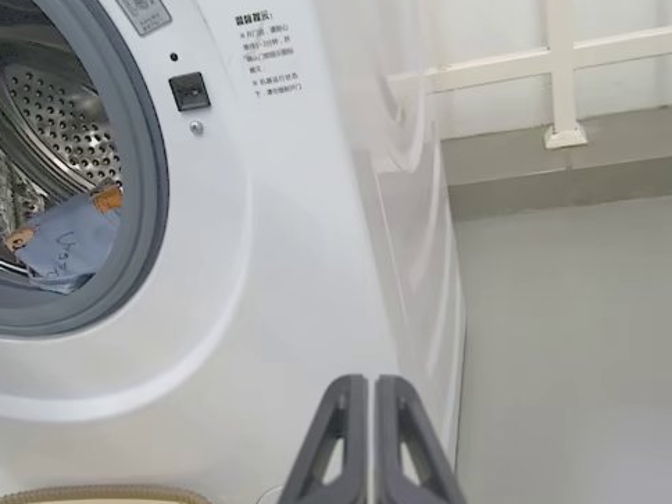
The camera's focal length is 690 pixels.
[request] Quick one: depth of the surface at [660, 279]? [cm] Leave out the unit.
[reply] 90.3
[request] How far from the surface at [210, 217] is the surface at [61, 227]? [cm] Leave out the unit.
[reply] 22.7
[request] the camera and the surface at [210, 217] less than 100 cm apart?
[reply] Yes
[request] What's the camera depth reading for the surface at [61, 227]? [cm] Leave out the unit.
[reply] 61.6
[request] Please tell me the depth of the surface at [90, 211] as seen from the camera. [cm] Leave out the unit.
[reply] 62.3
